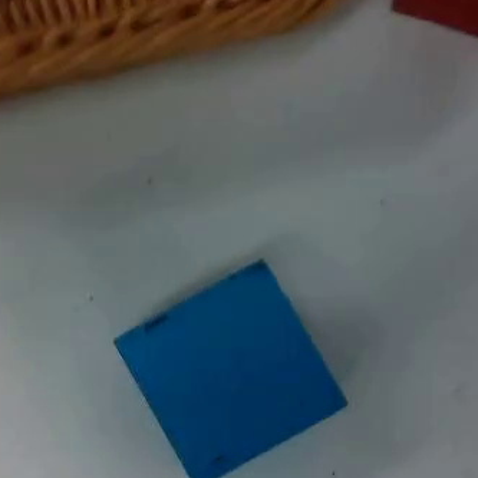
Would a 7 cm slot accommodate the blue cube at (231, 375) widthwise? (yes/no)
Yes
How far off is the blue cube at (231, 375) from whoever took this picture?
24.4 cm
